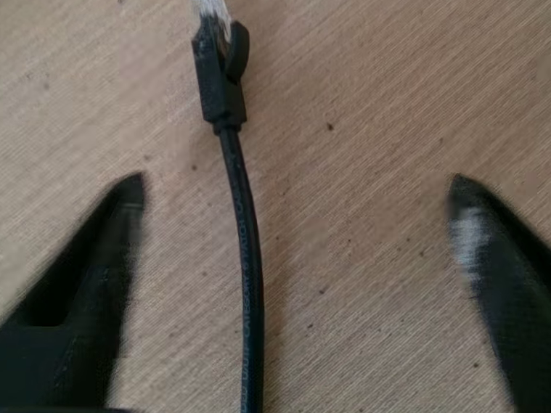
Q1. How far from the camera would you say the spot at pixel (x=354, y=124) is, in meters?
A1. ~0.13 m

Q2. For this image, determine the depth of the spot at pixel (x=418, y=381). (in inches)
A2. ~5 in

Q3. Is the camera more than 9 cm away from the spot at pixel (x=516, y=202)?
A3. yes

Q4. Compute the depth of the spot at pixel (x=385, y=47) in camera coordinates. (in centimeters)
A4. ~14 cm

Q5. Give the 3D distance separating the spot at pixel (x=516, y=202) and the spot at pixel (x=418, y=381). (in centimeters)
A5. ~5 cm

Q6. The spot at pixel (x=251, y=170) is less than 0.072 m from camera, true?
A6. no

